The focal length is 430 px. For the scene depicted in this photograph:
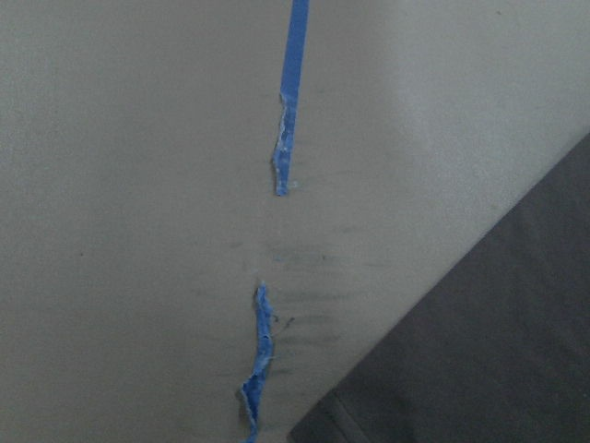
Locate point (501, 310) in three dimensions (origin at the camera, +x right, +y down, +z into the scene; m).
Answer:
(0.091, 0.038, 0.190)

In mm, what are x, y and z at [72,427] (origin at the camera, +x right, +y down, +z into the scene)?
(-84, 77, 161)

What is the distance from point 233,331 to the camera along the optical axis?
0.588ft

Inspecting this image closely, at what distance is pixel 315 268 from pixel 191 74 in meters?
0.126

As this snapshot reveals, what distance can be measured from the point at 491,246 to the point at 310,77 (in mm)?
128

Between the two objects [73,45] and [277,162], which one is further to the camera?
[73,45]

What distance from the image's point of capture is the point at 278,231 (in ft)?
0.651

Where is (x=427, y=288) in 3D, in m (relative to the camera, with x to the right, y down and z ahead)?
(0.059, 0.029, 0.192)

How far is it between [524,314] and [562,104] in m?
0.127

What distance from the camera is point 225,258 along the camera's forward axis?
191mm

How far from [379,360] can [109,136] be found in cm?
16.6

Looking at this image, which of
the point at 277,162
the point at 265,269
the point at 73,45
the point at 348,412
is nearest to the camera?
the point at 348,412

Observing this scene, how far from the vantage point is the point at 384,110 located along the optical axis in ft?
0.751

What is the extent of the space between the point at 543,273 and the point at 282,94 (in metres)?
0.156

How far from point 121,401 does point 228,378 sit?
0.136 feet

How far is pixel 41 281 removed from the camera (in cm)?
18.2

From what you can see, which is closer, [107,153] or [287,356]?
[287,356]

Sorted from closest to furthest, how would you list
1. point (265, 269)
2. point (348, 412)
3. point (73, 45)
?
point (348, 412)
point (265, 269)
point (73, 45)

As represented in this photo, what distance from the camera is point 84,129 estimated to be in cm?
21.3

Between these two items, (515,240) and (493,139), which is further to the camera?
(493,139)

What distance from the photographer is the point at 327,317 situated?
18.4 cm

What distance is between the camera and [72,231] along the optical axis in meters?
0.192

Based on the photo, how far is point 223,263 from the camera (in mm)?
190
